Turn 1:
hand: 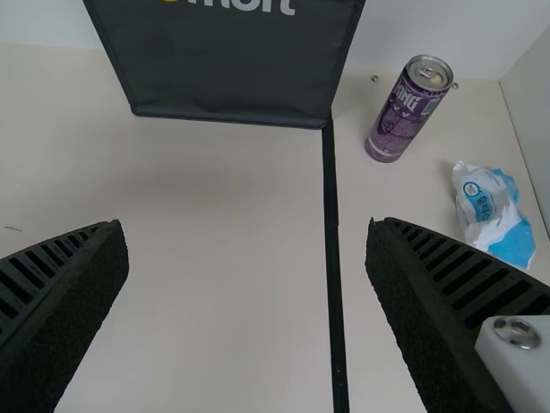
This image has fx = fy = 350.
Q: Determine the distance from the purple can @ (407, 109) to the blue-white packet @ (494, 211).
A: 17.2 cm
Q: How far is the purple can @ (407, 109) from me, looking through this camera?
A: 42.1 cm
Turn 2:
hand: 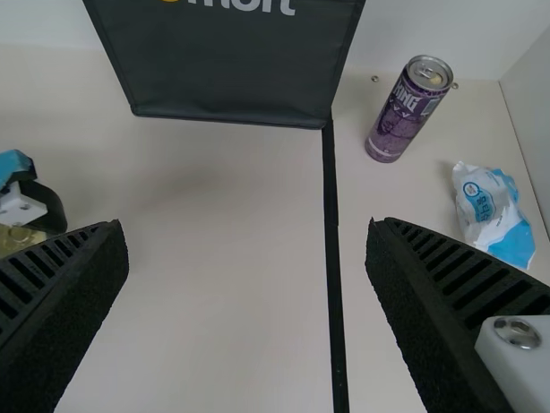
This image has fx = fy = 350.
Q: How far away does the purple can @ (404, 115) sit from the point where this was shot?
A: 42.8 cm
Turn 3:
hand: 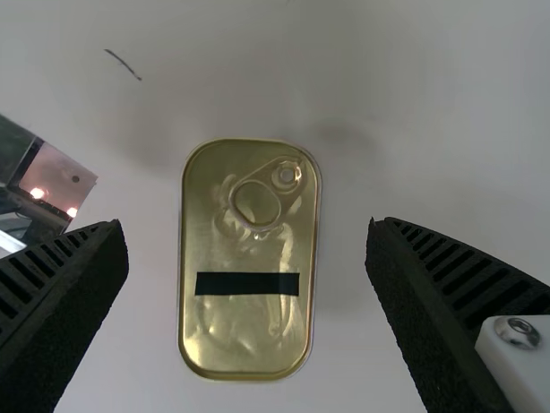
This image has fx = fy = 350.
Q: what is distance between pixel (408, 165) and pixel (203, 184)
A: 11.2 cm
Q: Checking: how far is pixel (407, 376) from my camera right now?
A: 20.9 cm
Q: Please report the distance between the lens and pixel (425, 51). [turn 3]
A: 19.0 cm
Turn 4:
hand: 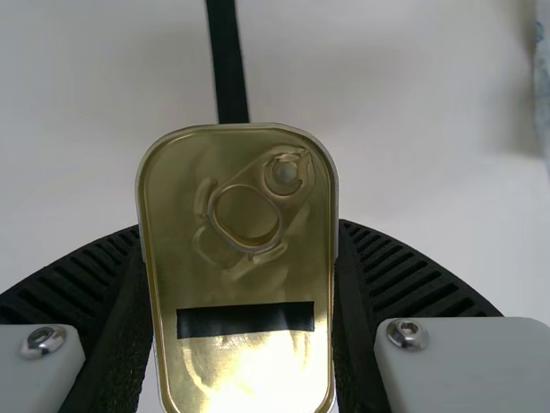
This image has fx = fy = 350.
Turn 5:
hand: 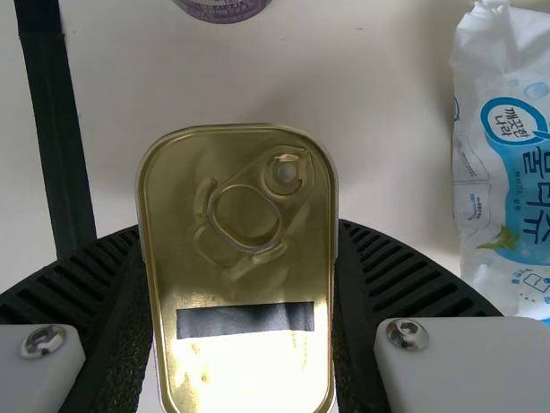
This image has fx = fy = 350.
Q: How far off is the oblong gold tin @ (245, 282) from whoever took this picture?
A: 9.9 cm
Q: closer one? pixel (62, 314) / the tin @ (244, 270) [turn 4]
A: pixel (62, 314)
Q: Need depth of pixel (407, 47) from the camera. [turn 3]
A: 18.9 cm
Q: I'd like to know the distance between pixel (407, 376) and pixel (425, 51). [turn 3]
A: 18.7 cm
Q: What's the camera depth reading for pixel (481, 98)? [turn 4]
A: 21.4 cm
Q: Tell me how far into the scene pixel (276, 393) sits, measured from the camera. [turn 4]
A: 10.3 cm
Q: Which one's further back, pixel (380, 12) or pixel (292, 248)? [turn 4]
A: pixel (380, 12)
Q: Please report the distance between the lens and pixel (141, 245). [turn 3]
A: 18.8 cm
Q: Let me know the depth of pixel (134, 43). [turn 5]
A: 15.7 cm
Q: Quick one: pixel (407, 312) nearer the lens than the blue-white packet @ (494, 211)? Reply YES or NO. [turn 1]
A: YES
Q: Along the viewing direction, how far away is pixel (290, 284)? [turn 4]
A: 10.0 cm
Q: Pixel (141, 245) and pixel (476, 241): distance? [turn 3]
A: 18.9 cm
